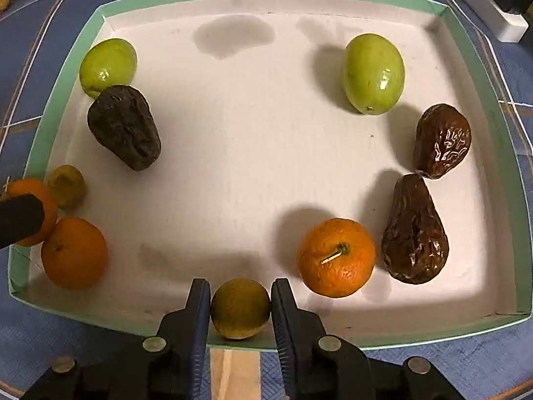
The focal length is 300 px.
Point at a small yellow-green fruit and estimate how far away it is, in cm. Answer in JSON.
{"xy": [239, 307], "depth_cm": 11.1}
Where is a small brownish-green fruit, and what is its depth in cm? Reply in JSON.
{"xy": [67, 185], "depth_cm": 15.6}
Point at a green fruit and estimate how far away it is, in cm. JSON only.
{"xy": [374, 72], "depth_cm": 13.5}
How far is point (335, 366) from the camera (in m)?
0.066
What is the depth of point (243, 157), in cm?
16.6
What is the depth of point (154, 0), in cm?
19.1
